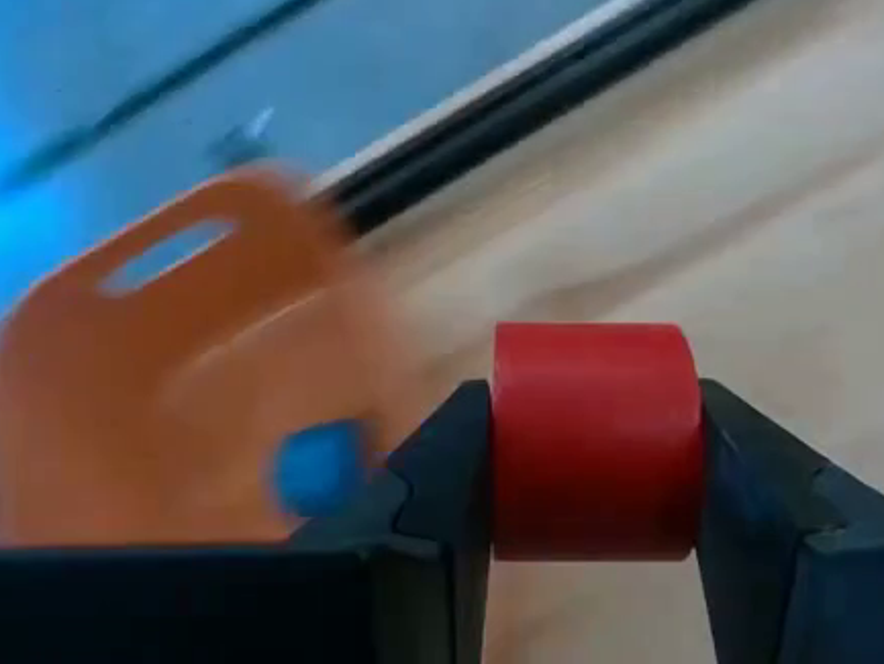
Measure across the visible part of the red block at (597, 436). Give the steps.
Real size ≈ 3.6 cm
Opposite edges: (597, 323), (597, 560)
Apparent size = 560 - 323 = 237 px
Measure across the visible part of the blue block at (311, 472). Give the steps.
Real size ≈ 3.8 cm
Opposite edges: (275, 482), (367, 457)
Apparent size = sqrt((367 - 275)^2 + (482 - 457)^2) = 95 px
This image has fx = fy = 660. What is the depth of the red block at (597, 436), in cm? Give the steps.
Distance = focal length * real size / apparent size = 660 * 3.6 / 237 = 10.0 cm
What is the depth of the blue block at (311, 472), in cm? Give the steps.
Distance = focal length * real size / apparent size = 660 * 3.8 / 95 = 26.4 cm
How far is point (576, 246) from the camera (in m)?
0.287
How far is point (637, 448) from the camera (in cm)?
9.2
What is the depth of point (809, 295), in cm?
25.5
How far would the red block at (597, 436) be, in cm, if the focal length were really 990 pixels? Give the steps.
Distance = focal length * real size / apparent size = 990 * 3.6 / 237 = 15.0 cm
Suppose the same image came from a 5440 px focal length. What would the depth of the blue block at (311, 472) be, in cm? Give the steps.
Distance = focal length * real size / apparent size = 5440 * 3.8 / 95 = 217.6 cm
